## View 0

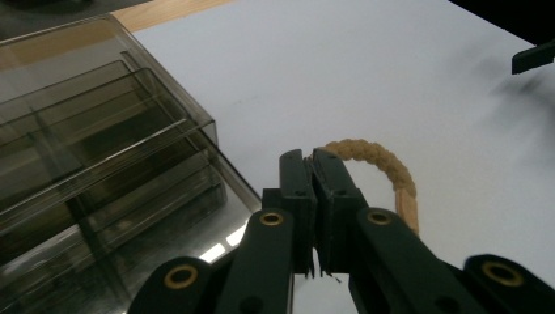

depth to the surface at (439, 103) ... 33.1 cm
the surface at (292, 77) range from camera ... 33.4 cm
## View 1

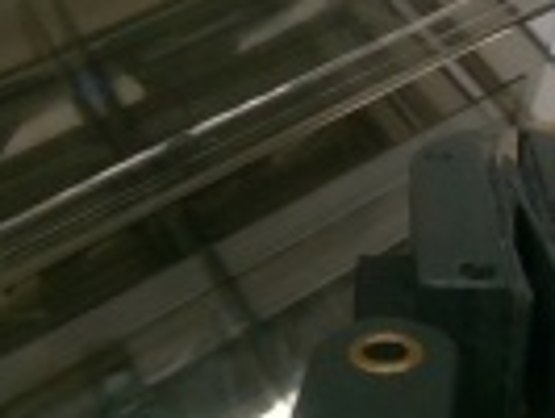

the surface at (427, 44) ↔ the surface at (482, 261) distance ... 9.6 cm
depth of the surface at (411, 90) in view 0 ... 34.1 cm
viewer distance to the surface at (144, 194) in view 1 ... 15.4 cm
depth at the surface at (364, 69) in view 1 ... 16.5 cm
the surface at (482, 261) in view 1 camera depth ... 7.9 cm
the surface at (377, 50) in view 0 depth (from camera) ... 37.8 cm
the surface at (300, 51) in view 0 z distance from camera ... 36.4 cm
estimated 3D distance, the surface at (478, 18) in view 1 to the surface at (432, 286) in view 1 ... 10.6 cm
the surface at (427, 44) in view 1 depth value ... 16.8 cm
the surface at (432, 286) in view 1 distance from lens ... 7.7 cm
